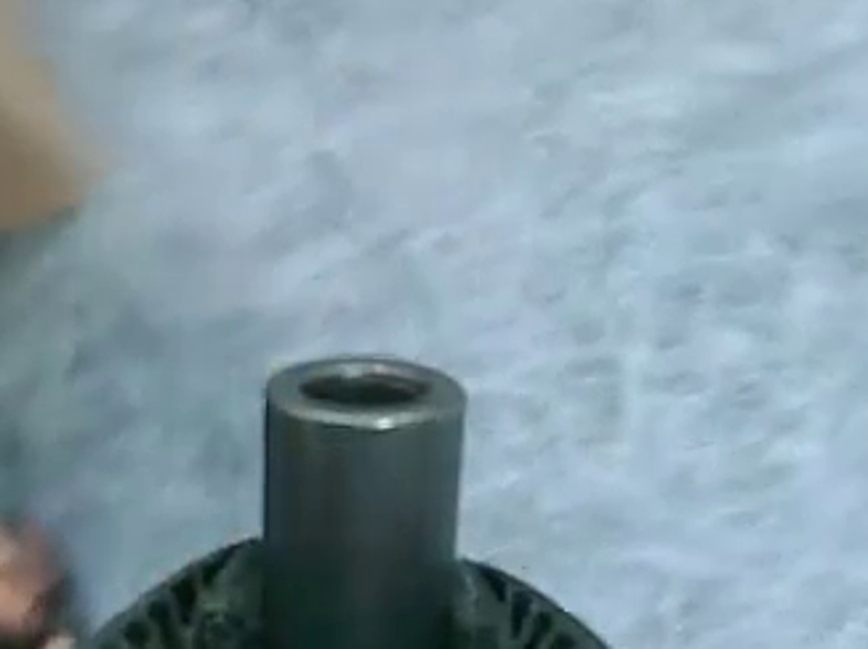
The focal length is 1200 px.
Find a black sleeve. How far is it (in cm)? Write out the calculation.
Position in the image: (366, 557)
Endpoints: (264, 558), (458, 566)
Apparent size = √((458 - 264)² + (566 - 558)²) = 194 px
True size ≈ 1.9 cm
Depth = focal length · true size / apparent size = 1200 · 1.9 / 194 = 11.8 cm
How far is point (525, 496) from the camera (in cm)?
17.6
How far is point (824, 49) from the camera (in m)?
0.18
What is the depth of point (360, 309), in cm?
18.4
